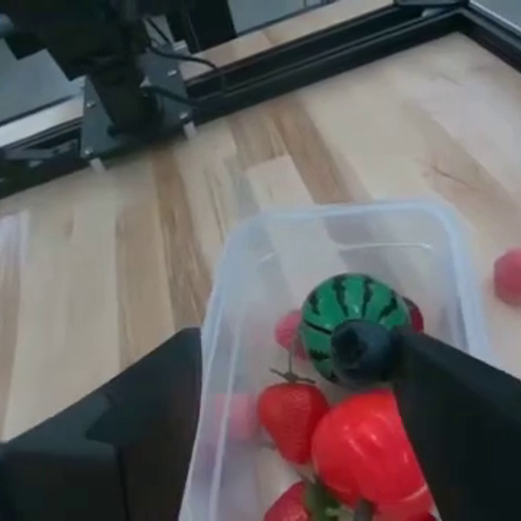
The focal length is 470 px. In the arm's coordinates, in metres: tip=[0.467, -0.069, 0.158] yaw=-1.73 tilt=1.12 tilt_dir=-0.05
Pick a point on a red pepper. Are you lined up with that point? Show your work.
Red pepper: at (362, 449)
Going straight down, the gripper lands: below the image
Offset right in the image ≈ 0.011 m
Offset up in the image ≈ 0.018 m
Image right, in the arm's axes = (cos(yaw), sin(yaw)) = (cos(-1.73), sin(-1.73)) = (-0.159, -0.987)
Image up, in the arm's axes = (-sin(yaw), cos(yaw)) = (0.987, -0.159)
Move = offset right × image right + offset up × image up = 0.011 × (-0.159, -0.987) + 0.018 × (0.987, -0.159) = (0.016, -0.014) m
New position = tip + move = (0.467, -0.069) + (0.016, -0.014) = (0.483, -0.083) m
Distance to move = √(0.016² + (-0.014)²) = 0.021 m
Lined up (within 0.02 m)? 0.021 ≥ 0.02, so no
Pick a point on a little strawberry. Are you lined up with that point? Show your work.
Little strawberry: at (288, 414)
Going straight down, the gripper lands: below the image
Offset right in the image ≈ -0.024 m
Offset up in the image ≈ 0.046 m
Image right, in the arm's axes = (cos(yaw), sin(yaw)) = (cos(-1.73), sin(-1.73)) = (-0.159, -0.987)
Image up, in the arm's axes = (-sin(yaw), cos(yaw)) = (0.987, -0.159)
Move = offset right × image right + offset up × image up = -0.024 × (-0.159, -0.987) + 0.046 × (0.987, -0.159) = (0.049, 0.016) m
New position = tip + move = (0.467, -0.069) + (0.049, 0.016) = (0.516, -0.053) m
Distance to move = √(0.049² + 0.016²) = 0.052 m
Lined up (within 0.02 m)? 0.052 ≥ 0.02, so no
